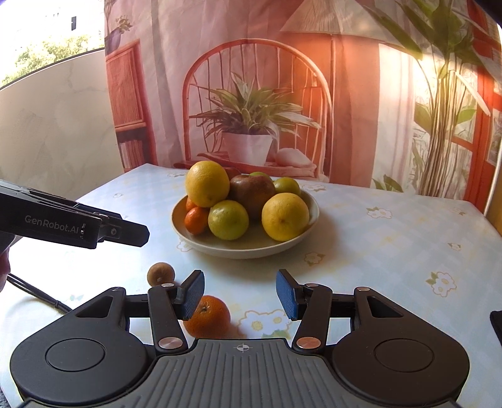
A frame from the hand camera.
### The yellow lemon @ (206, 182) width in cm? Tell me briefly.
My estimate is 5.6 centimetres.

